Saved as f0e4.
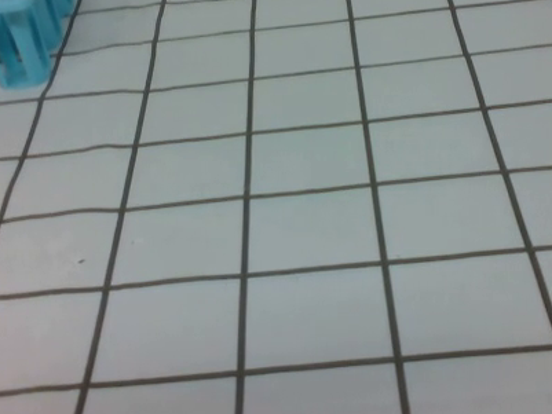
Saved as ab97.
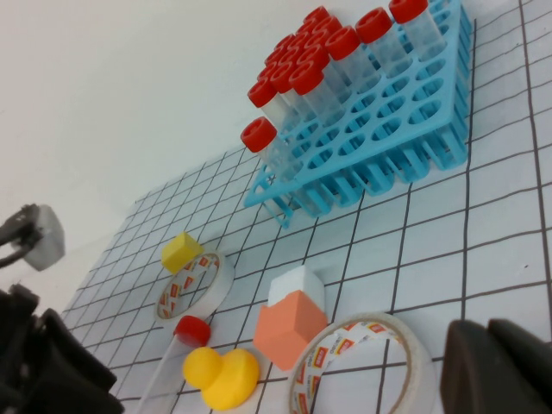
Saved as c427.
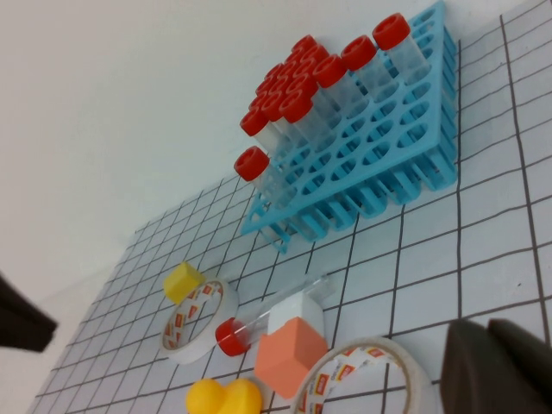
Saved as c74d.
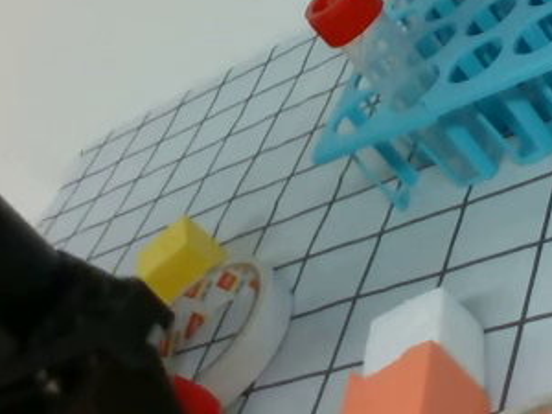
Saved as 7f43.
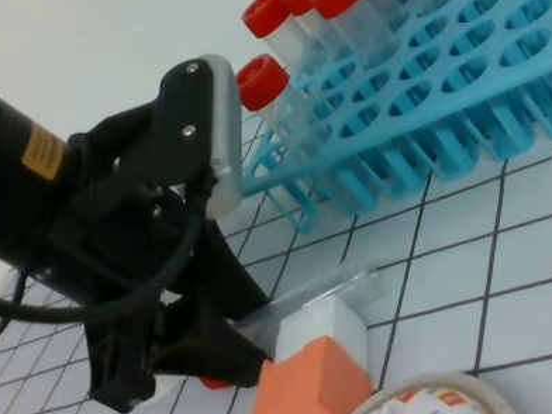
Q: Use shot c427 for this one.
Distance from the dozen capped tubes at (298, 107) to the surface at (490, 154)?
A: about 161mm
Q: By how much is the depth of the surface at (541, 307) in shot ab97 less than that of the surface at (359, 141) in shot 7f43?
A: 152mm
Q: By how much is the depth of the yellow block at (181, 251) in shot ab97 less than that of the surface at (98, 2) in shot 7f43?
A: 199mm
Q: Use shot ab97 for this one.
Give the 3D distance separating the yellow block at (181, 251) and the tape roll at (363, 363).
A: about 286mm
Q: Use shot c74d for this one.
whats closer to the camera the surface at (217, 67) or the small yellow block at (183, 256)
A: the small yellow block at (183, 256)
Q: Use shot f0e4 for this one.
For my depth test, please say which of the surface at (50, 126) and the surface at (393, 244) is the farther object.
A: the surface at (50, 126)
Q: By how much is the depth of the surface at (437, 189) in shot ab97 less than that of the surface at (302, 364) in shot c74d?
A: 82mm
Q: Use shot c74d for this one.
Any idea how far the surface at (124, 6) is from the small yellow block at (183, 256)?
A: about 321mm
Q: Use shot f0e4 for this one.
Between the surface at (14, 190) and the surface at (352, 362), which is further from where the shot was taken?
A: the surface at (14, 190)
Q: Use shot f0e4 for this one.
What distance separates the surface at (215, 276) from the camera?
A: about 283mm
